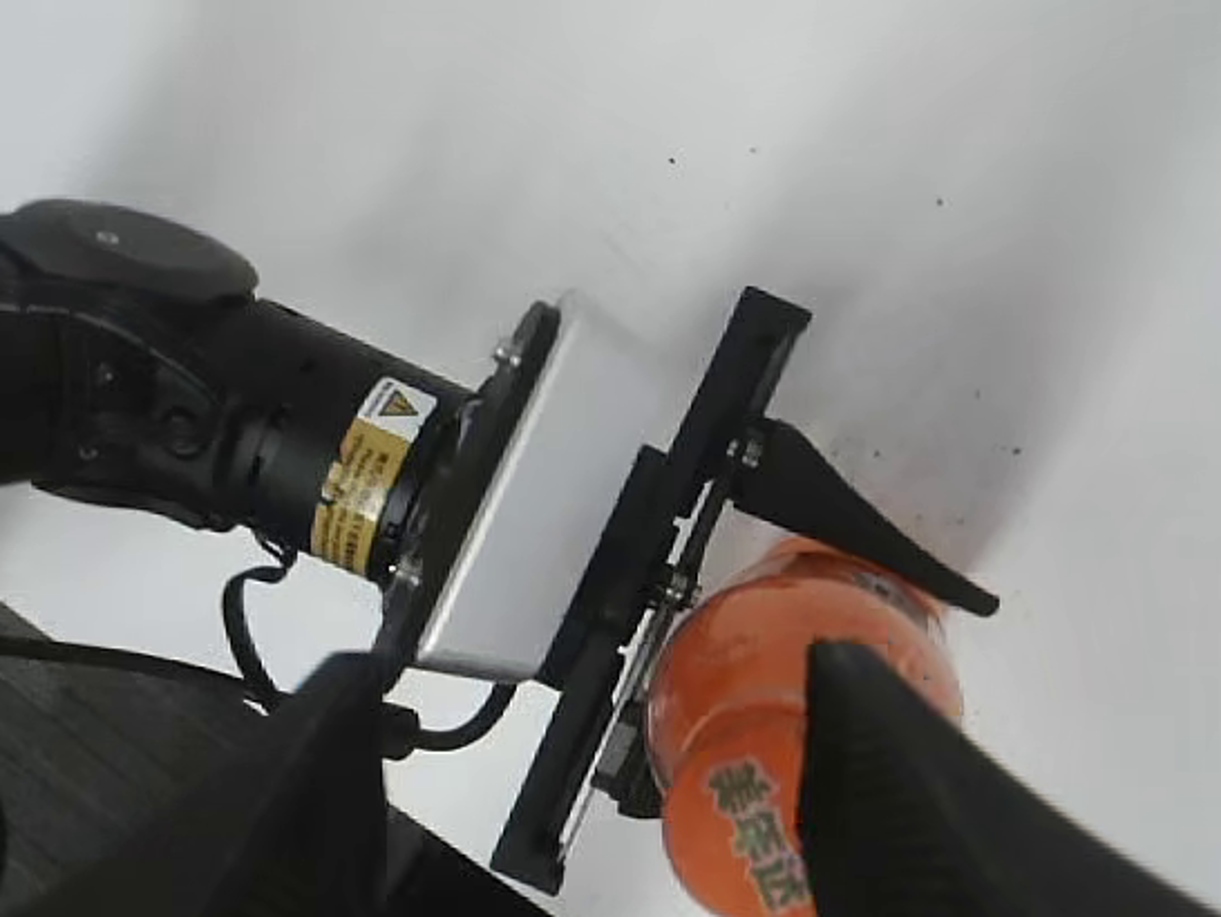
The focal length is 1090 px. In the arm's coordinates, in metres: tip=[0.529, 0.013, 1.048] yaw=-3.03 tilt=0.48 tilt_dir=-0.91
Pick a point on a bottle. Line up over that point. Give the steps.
Bottle: at (727, 687)
Where the gripper would land: (706, 625)
Gap right in the picture ≈ 0.006 m
Gap up in the picture ≈ -0.008 m
Picture right, in the arm's axes = (cos(yaw), sin(yaw)) = (cos(-3.03), sin(-3.03)) = (-0.994, -0.111)
Picture up, in the arm's axes = (-sin(yaw), cos(yaw)) = (0.111, -0.994)
Move = gap right × picture right + gap up × picture up = 0.006 × (-0.994, -0.111) + (-0.008) × (0.111, -0.994) = (-0.007, 0.007) m
Goal = tip + move = (0.529, 0.013) + (-0.007, 0.007) = (0.522, 0.020) m
Distance to move = √((-0.007)² + 0.007²) = 0.010 m
Lined up to begin with (within 0.02 m)? 0.010 < 0.02, so yes
